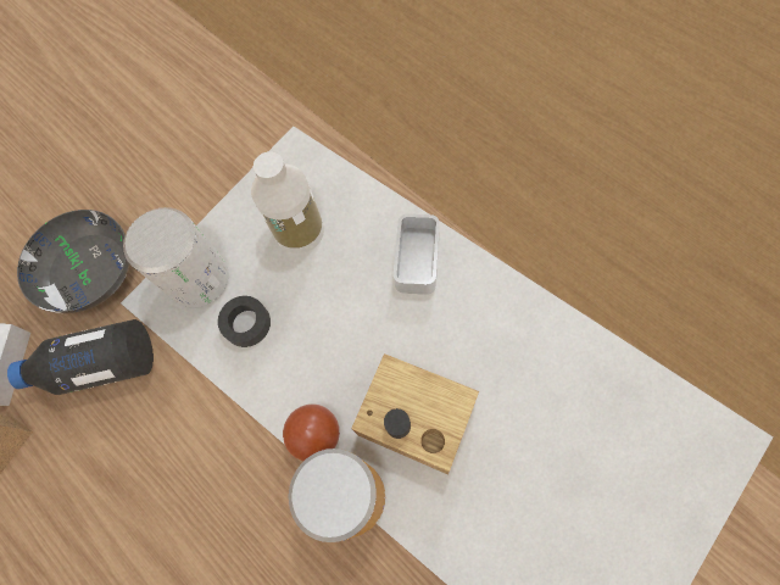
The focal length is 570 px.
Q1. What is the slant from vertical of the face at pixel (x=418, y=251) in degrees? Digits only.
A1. 90

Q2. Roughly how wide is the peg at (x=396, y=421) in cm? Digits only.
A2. 2.4

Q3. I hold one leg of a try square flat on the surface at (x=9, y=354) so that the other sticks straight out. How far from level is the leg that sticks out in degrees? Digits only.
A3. 1

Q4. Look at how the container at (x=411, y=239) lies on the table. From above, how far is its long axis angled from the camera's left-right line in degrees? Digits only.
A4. 85

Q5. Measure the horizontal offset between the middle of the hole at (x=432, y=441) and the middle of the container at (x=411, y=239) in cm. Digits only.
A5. 21.2

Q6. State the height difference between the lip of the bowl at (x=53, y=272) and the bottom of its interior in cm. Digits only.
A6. 3.0

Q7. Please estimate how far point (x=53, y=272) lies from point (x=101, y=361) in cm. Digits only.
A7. 17.3

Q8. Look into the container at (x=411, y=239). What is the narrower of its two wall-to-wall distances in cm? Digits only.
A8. 3.9

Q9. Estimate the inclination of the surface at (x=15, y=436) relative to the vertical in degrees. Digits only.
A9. 0

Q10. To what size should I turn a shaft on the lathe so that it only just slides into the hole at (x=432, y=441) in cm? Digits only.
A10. 2.3

